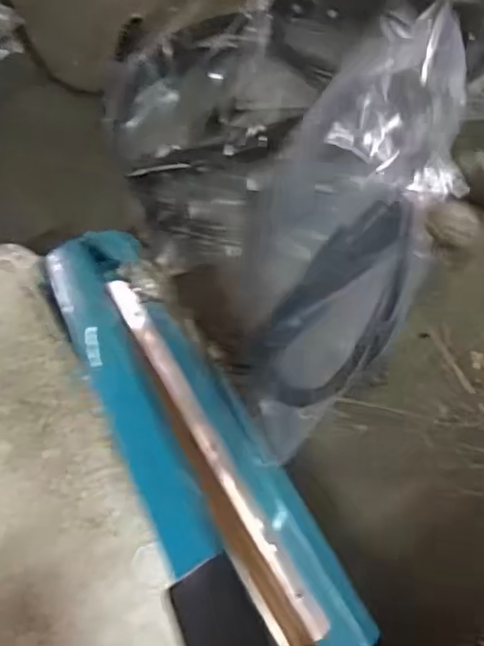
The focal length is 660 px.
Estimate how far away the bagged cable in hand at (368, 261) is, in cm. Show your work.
Edges: (435, 4), (277, 460)
Real size ≈ 37.1 cm
Size in pixels = √((435 − 277)² + (460 − 4)²) = 483 px
Distance = focal length × real size / size in pixels = 660 × 37.1 / 483 = 50.7 cm
